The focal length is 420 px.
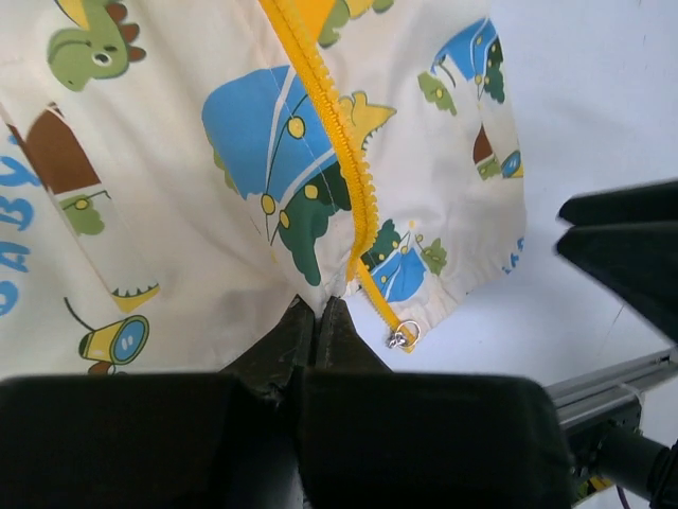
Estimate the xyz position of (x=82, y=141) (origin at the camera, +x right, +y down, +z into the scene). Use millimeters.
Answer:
(-108, -49, 174)

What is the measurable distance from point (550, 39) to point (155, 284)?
0.37 meters

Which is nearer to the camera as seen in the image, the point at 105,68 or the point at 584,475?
the point at 105,68

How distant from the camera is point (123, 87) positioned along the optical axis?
17.6 cm

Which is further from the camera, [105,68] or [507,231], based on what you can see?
[507,231]

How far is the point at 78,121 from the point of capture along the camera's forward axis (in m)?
0.17

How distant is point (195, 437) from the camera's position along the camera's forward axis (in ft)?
0.11

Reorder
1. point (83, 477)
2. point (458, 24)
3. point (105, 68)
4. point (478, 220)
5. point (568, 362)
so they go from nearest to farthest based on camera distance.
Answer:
point (83, 477)
point (105, 68)
point (458, 24)
point (478, 220)
point (568, 362)

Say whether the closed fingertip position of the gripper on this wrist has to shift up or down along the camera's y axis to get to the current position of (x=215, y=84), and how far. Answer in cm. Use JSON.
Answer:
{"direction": "up", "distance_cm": 9.0}

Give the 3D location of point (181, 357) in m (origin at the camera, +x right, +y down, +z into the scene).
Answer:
(-0.078, 0.050, 0.207)

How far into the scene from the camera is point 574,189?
1.321 ft

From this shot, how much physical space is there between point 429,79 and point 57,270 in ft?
0.71

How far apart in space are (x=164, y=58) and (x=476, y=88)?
0.19 metres

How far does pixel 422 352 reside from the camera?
313 millimetres

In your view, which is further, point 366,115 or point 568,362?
point 568,362

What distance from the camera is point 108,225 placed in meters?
0.19

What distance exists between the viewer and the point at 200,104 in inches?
7.01

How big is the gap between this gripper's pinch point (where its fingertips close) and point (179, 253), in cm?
9.0

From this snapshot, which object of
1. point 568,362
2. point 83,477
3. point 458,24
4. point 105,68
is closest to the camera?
point 83,477

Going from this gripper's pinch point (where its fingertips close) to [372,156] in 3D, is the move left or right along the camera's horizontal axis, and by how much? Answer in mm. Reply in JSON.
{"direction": "right", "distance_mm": 25}

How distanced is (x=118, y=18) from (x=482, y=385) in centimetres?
20.1

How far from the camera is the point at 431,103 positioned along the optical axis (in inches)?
9.76

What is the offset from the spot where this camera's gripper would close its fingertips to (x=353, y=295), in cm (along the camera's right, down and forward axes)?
(1.5, 0.7, 11.6)

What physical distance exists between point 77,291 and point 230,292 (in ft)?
0.22

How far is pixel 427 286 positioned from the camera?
288 mm

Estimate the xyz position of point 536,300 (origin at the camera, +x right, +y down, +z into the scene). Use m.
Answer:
(0.186, 0.040, 0.390)

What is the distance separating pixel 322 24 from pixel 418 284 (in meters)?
0.17
